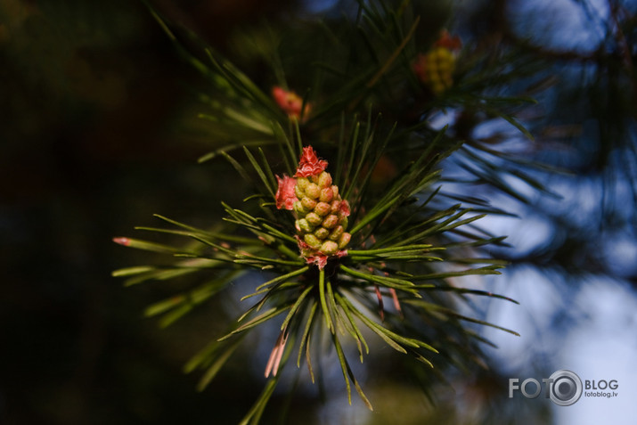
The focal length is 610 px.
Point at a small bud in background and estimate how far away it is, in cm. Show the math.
Location: (438, 64)
Edges: (428, 87), (450, 36)
Apparent size = sqrt((450 - 428)^2 + (87 - 36)^2) = 56 px
Actual size ≈ 1.9 cm
Distance from the camera = focal length * actual size / apparent size = 610 * 1.9 / 56 = 20.7 cm
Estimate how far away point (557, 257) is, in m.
0.28
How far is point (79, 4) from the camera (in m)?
0.27
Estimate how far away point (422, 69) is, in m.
0.21
